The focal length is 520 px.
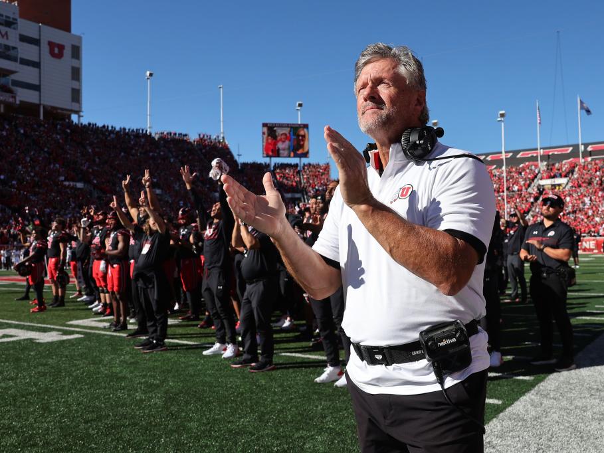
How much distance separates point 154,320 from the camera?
288 inches

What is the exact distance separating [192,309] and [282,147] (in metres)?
41.5

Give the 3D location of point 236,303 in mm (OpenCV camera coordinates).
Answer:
(-1011, 1190, 7943)

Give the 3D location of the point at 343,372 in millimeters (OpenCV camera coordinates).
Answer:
(471, 1638, 5784)

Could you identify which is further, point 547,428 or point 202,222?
point 202,222

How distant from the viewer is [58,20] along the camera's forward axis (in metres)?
58.9

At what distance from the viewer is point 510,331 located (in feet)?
27.2

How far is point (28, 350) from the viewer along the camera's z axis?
7208 mm

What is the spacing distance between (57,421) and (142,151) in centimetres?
4344

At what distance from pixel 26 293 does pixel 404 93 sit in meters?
14.2

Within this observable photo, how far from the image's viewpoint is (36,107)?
177 ft

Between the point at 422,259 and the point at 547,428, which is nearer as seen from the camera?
the point at 422,259

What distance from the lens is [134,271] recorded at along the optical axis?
744cm

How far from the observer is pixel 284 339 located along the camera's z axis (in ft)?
26.6

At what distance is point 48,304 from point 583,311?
11.8 meters

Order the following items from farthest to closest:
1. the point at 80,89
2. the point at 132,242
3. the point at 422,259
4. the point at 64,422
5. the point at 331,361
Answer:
the point at 80,89 → the point at 132,242 → the point at 331,361 → the point at 64,422 → the point at 422,259

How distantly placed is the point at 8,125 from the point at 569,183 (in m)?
44.2

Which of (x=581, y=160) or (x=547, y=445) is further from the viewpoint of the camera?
(x=581, y=160)

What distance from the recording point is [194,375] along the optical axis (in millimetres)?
5765

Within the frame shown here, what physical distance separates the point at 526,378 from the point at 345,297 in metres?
4.28

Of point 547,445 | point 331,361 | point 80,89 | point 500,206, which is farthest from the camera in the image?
point 80,89

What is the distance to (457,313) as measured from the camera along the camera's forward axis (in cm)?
161

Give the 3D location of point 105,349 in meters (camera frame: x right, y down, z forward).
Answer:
(-2.75, 1.72, 7.26)
